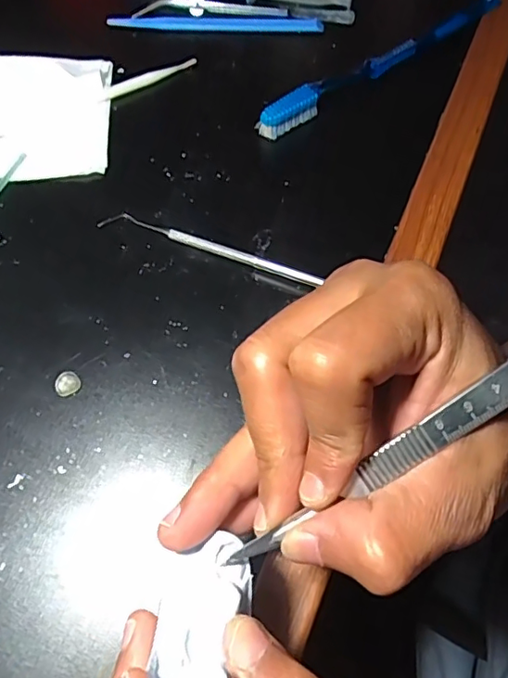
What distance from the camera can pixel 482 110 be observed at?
12.36 inches

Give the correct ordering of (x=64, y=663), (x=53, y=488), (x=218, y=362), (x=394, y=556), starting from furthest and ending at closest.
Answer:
(x=218, y=362) → (x=53, y=488) → (x=64, y=663) → (x=394, y=556)

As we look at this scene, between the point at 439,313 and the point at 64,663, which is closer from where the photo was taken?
the point at 439,313

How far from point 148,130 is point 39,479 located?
0.644ft

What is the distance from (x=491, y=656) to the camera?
0.348 meters

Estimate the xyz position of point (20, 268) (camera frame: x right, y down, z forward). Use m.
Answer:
(-0.117, -0.035, 0.276)

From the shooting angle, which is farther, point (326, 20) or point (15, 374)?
point (326, 20)

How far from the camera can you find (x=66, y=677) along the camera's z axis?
0.202 metres

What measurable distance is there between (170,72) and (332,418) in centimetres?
26.6

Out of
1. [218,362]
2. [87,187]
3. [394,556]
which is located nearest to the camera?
[394,556]

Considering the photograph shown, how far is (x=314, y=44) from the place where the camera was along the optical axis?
345mm

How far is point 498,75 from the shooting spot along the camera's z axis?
0.325m

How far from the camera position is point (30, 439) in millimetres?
239

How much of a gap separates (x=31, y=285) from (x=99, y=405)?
75 millimetres

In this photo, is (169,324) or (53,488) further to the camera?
(169,324)

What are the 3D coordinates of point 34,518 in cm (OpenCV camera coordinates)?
(-8.8, 7.2, 22.6)

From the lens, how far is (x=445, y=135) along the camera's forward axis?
301mm

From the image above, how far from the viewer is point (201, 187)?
0.968 feet

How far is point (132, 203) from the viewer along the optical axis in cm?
29.0

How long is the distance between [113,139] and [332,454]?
0.768 ft

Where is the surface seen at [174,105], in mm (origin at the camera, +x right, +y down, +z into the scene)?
(-47, -138, 322)

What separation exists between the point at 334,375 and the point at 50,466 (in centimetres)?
14.5

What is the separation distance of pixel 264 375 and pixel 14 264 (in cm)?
17.3
